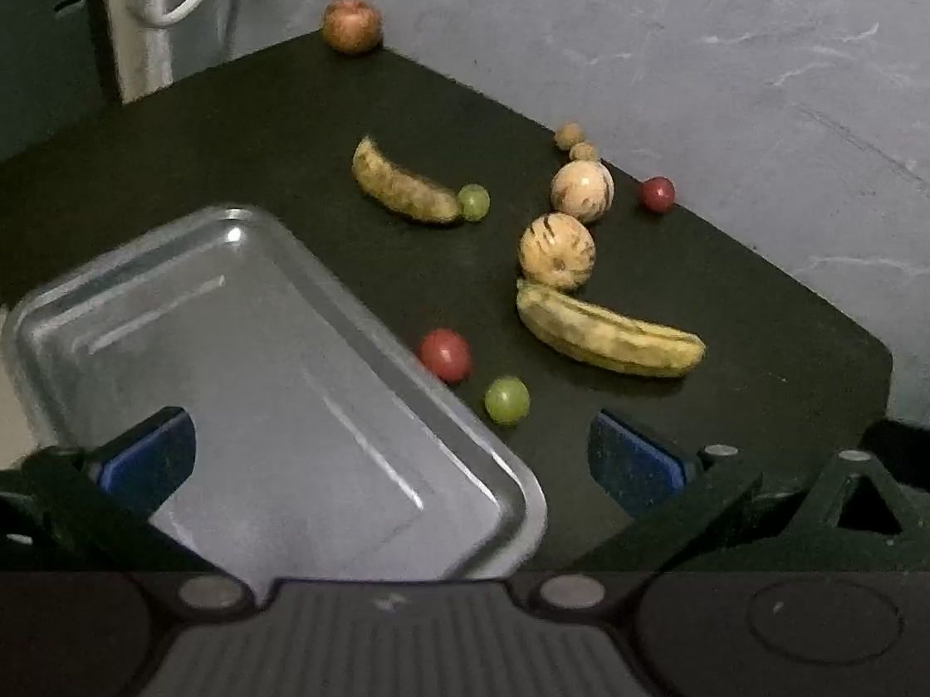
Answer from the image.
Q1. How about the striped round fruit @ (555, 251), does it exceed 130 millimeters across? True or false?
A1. false

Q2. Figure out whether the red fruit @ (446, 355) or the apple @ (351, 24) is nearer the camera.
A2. the red fruit

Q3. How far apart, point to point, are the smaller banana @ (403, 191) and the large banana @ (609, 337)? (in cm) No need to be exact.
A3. 18 centimeters

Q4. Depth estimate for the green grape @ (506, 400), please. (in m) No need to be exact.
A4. 0.34 meters

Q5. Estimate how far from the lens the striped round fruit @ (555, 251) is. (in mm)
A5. 394 millimeters

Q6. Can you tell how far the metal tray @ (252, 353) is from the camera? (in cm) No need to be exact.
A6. 37 centimeters

